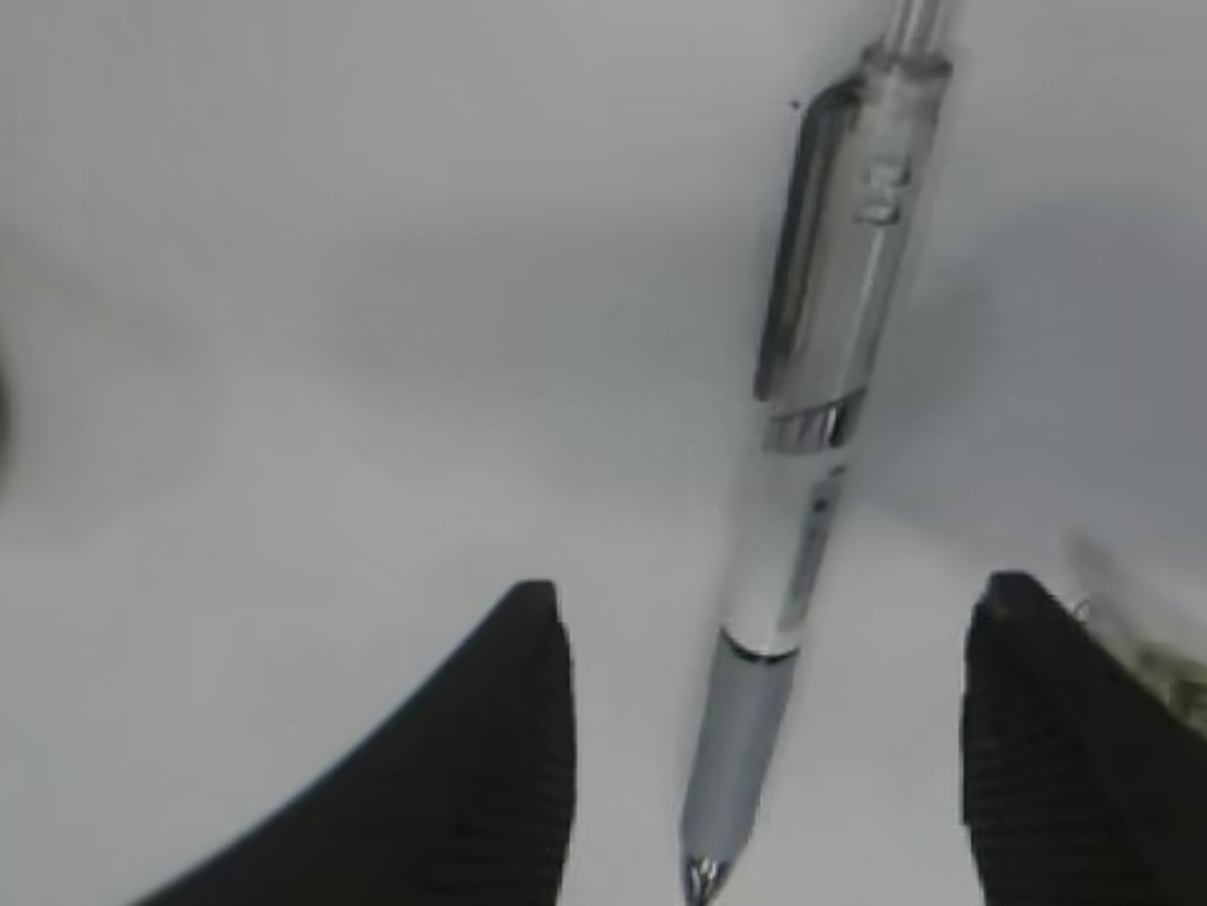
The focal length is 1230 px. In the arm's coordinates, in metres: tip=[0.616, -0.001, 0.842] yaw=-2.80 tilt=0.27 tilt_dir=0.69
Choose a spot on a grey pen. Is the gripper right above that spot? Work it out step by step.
Grey pen: pixel (809, 465)
Going straight down, the gripper lands at: (833, 410)
Gap right in the image ≈ -0.003 m
Gap up in the image ≈ -0.008 m
Image right, in the arm's axes = (cos(yaw), sin(yaw)) = (cos(-2.80), sin(-2.80)) = (-0.942, -0.335)
Image up, in the arm's axes = (-sin(yaw), cos(yaw)) = (0.335, -0.942)
Move = gap right × image right + gap up × image up = -0.003 × (-0.942, -0.335) + (-0.008) × (0.335, -0.942) = (0.000, 0.009) m
New position = tip + move = (0.616, -0.001) + (0.000, 0.009) = (0.616, 0.008) m
Distance to move = √(0.000² + 0.009²) = 0.009 m
Lined up (within 0.02 m)? 0.009 < 0.02, so yes
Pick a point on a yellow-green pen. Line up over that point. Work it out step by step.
Yellow-green pen: pixel (1190, 688)
Going straight down, the gripper lands at: (833, 410)
Gap right in the image ≈ 0.050 m
Gap up in the image ≈ -0.039 m
Image right, in the arm's axes = (cos(yaw), sin(yaw)) = (cos(-2.80), sin(-2.80)) = (-0.942, -0.335)
Image up, in the arm's axes = (-sin(yaw), cos(yaw)) = (0.335, -0.942)
Move = gap right × image right + gap up × image up = 0.050 × (-0.942, -0.335) + (-0.039) × (0.335, -0.942) = (-0.060, 0.020) m
New position = tip + move = (0.616, -0.001) + (-0.060, 0.020) = (0.556, 0.019) m
Distance to move = √((-0.060)² + 0.020²) = 0.063 m
Lined up before the move (within 0.02 m)? 0.063 ≥ 0.02, so no
